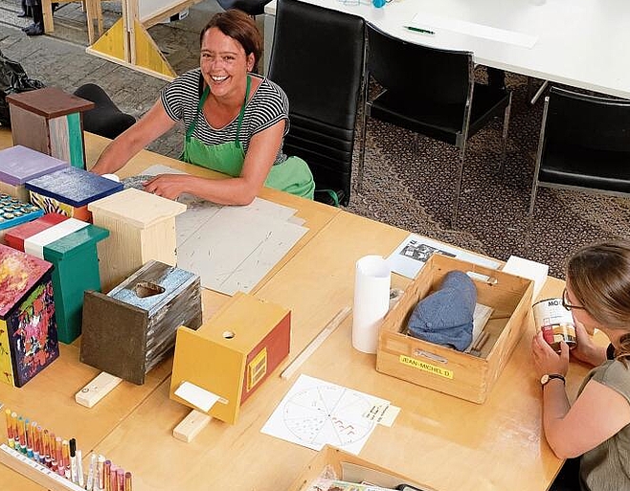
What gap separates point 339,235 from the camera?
269 centimetres

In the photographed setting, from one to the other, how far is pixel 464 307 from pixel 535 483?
0.45 meters

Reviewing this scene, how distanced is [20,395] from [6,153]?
663 millimetres

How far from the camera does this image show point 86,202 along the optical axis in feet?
7.36

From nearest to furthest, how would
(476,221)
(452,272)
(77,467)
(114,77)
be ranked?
(77,467)
(452,272)
(476,221)
(114,77)

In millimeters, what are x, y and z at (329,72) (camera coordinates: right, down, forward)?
(50, -581, 3236)

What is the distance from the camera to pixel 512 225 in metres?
4.10

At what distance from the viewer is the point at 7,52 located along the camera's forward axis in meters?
5.41

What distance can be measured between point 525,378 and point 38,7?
4.26 meters

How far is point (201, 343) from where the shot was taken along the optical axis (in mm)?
2021

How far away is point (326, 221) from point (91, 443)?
1010mm

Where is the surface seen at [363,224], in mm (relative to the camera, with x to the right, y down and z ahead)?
(137, -60, 2747)

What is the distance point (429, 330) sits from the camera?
2192mm

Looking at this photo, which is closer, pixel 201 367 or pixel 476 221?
pixel 201 367

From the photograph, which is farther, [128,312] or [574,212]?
[574,212]

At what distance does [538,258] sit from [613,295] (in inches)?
76.2

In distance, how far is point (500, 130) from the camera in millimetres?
4776

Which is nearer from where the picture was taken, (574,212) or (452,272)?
(452,272)

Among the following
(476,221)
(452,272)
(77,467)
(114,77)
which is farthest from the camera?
(114,77)

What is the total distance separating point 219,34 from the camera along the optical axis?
9.36ft

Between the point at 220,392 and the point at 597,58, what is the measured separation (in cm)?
248

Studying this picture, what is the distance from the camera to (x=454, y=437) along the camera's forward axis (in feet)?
6.76

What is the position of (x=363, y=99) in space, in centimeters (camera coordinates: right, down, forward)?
(21, -65, 426)
